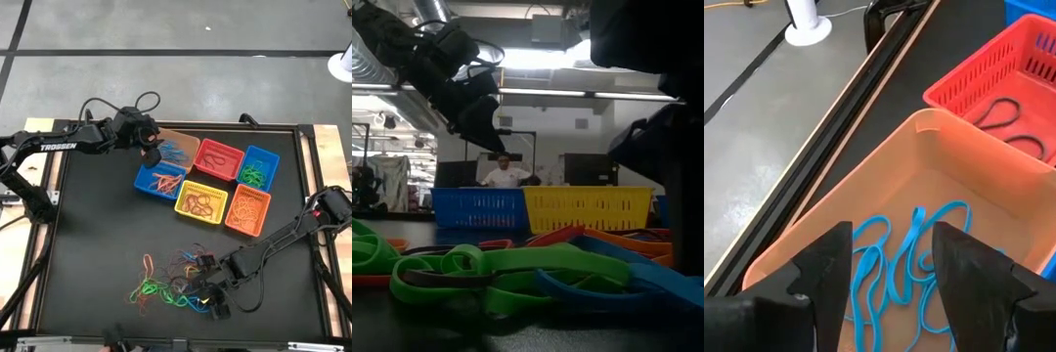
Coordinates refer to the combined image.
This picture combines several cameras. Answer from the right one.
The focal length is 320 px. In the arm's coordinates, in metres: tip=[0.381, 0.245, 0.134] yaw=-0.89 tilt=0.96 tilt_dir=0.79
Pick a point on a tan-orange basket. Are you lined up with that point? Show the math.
Tan-orange basket: pixel (996, 186)
Spot straight below the gripper: (913, 316)
Gap right in the picture ≈ 0.071 m
Gap up in the picture ≈ 0.088 m
Picture right, in the arm's axes = (cos(yaw), sin(yaw)) = (cos(-0.89), sin(-0.89)) = (0.629, -0.777)
Picture up, in the arm's axes = (-sin(yaw), cos(yaw)) = (0.777, 0.629)
Move = gap right · picture right + gap up · picture up = 0.071 · (0.629, -0.777) + 0.088 · (0.777, 0.629) = (0.113, 0.000) m
Goal = tip + move = (0.381, 0.245) + (0.113, 0.000) = (0.494, 0.245) m
Distance to move = √(0.113² + 0.000²) = 0.113 m
Lined up (within 0.02 m)? 0.113 ≥ 0.02, so no
